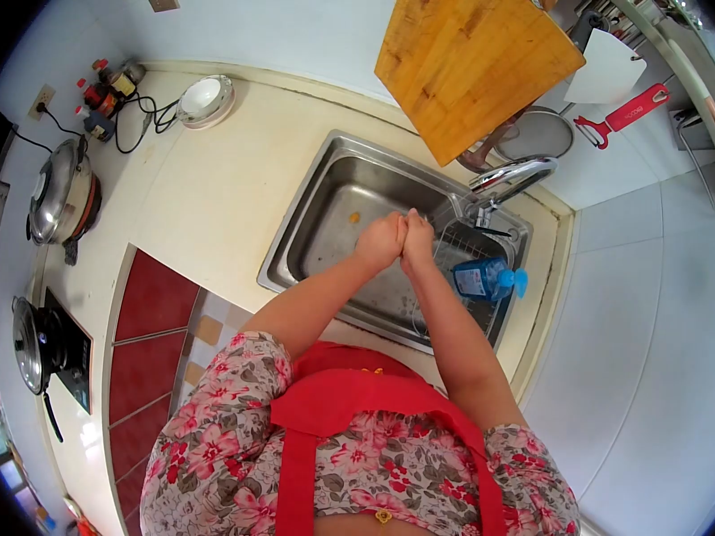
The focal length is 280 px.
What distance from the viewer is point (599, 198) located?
526 mm

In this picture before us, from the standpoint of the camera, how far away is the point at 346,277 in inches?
15.82

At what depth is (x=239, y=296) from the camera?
0.600m

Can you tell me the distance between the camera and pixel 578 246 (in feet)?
1.914

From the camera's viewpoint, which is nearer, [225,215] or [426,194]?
[225,215]

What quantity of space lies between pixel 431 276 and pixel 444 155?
0.646 feet

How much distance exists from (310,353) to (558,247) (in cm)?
72.7

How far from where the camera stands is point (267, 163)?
2.045 ft

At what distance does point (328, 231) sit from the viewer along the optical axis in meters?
0.819

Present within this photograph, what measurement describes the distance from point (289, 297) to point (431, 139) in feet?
1.084

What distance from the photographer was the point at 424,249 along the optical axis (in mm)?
428

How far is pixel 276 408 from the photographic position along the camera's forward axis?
230mm

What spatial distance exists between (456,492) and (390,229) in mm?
373

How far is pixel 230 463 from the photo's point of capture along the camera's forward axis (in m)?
0.147

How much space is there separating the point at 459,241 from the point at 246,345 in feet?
2.078

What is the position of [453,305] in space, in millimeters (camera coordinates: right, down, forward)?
(141, 55, 385)

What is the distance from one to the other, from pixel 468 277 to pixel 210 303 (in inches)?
47.65

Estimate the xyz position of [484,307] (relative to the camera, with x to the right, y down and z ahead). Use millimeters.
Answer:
(352, 110, 705)

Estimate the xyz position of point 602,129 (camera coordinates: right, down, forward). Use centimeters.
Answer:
(32.5, -19.0, 22.2)
